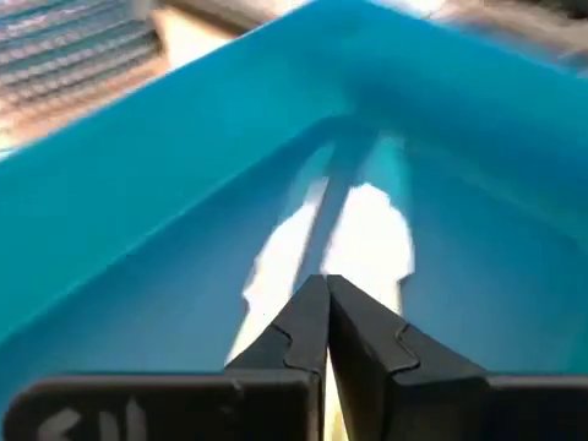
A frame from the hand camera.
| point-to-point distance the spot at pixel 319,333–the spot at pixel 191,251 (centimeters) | 11.6 |
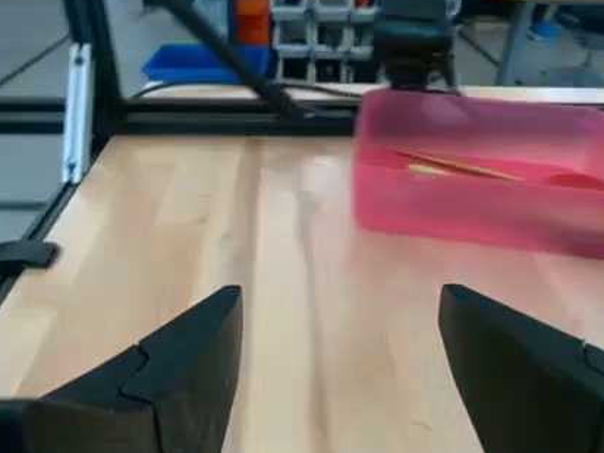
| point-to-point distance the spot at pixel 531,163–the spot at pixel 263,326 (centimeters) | 38.4 |
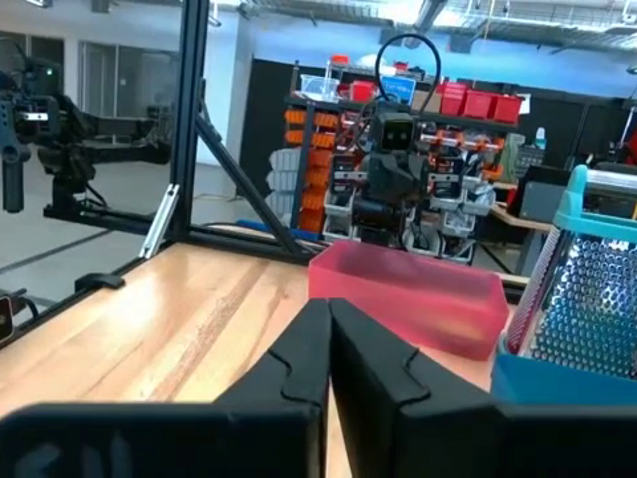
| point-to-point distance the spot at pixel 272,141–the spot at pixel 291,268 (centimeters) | 330.4 |
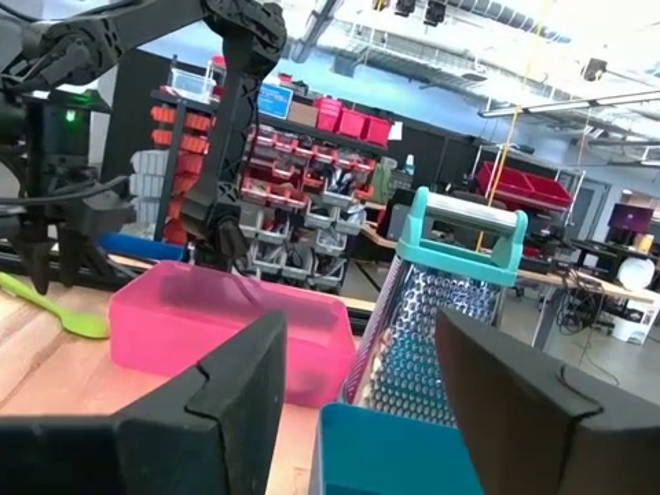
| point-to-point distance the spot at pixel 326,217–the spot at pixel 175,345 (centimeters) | 179.7 |
